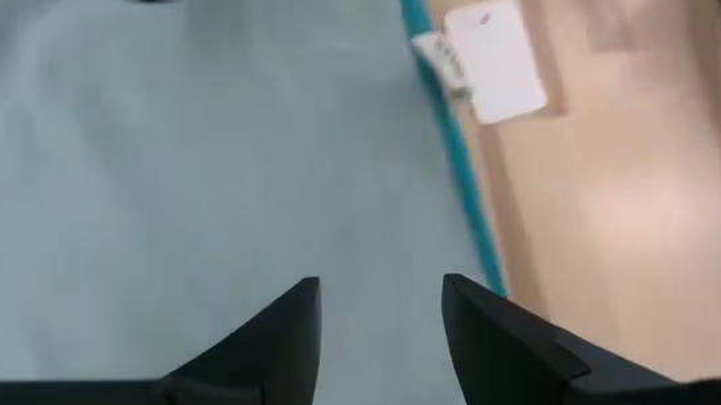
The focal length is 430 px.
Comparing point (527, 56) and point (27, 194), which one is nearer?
point (27, 194)

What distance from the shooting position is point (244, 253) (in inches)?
5.85

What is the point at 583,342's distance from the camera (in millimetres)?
70

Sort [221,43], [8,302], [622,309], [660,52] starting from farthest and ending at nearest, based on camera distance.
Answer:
[660,52]
[622,309]
[221,43]
[8,302]

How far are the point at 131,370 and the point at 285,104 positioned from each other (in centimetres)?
10.5

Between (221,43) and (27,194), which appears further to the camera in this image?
(221,43)

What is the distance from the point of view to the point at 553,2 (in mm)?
197

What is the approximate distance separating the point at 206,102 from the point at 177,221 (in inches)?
1.73

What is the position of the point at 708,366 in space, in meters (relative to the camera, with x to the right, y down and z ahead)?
(0.147, 0.070, 0.186)

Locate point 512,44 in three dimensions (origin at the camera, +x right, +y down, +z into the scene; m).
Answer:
(0.064, -0.067, 0.188)

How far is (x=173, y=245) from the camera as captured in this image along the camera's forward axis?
5.65 inches

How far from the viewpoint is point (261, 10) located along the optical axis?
6.47 inches

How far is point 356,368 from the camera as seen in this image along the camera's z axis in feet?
0.495

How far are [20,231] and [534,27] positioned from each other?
0.212 m

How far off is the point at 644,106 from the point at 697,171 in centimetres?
3.8

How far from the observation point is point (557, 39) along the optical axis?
0.638 feet

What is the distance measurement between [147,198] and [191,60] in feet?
0.171

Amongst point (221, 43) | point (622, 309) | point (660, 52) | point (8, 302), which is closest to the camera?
point (8, 302)

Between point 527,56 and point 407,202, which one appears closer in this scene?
point 407,202

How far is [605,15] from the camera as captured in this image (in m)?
0.203

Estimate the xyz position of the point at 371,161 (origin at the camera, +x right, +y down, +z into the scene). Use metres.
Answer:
(0.004, -0.015, 0.165)

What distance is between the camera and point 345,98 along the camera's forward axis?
16.6 centimetres

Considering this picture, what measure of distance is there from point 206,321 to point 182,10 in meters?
0.112
